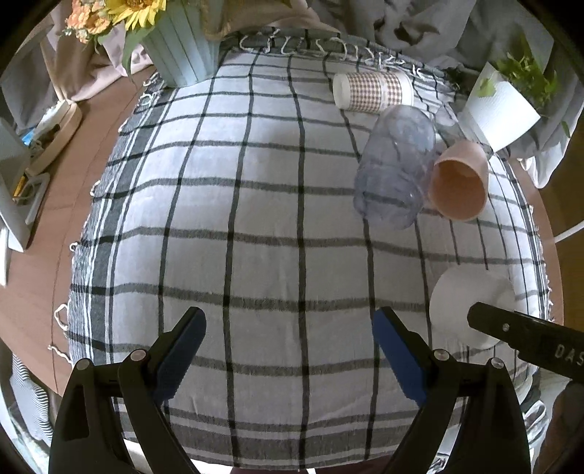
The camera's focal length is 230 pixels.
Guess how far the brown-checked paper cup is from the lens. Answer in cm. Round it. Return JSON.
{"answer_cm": 21}
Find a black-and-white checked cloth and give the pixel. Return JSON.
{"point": [255, 218]}
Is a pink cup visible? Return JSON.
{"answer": true}
